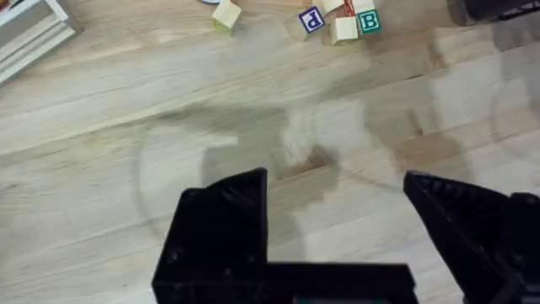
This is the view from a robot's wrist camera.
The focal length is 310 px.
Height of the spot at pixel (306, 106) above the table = 0.0 inches
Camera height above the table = 17.5 inches
